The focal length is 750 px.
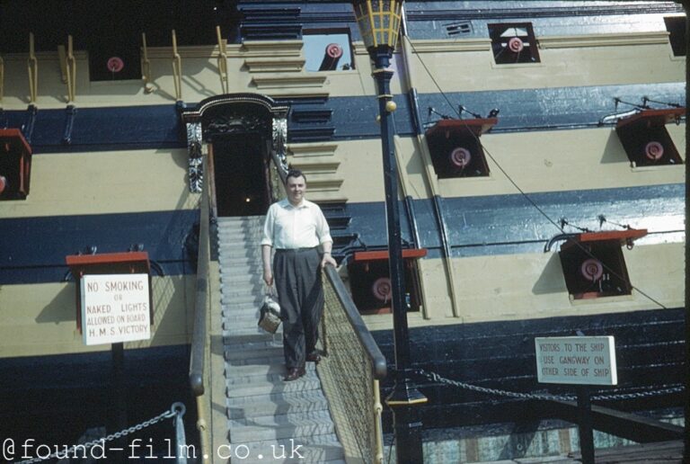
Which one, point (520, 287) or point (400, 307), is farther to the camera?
point (520, 287)

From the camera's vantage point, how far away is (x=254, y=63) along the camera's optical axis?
12.9 meters

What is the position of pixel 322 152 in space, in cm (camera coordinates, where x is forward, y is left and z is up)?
(1249, 38, 132)

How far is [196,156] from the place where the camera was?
12.0 meters

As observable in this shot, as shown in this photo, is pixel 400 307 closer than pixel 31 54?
Yes

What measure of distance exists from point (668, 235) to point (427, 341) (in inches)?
183

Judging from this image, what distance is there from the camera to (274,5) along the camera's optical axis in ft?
42.7

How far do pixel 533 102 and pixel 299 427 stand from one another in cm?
815

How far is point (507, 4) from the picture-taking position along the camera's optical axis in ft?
44.9

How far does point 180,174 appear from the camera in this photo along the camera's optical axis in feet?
39.4

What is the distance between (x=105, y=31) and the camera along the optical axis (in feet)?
41.1

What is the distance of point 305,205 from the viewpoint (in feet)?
26.6

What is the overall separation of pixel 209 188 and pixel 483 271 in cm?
448

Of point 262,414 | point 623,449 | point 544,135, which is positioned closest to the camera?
point 262,414

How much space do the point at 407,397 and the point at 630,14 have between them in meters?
9.94

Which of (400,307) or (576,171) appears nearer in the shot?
(400,307)

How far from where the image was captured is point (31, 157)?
1171 cm

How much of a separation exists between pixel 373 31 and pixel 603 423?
563cm

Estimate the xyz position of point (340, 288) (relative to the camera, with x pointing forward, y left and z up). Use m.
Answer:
(7.52, 0.04, -0.56)

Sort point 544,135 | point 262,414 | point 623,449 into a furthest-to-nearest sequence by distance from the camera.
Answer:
point 544,135
point 623,449
point 262,414

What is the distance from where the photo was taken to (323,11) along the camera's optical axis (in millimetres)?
13141

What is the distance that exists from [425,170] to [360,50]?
2457 millimetres

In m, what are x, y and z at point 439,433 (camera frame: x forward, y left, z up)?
(10.98, -1.39, -2.95)
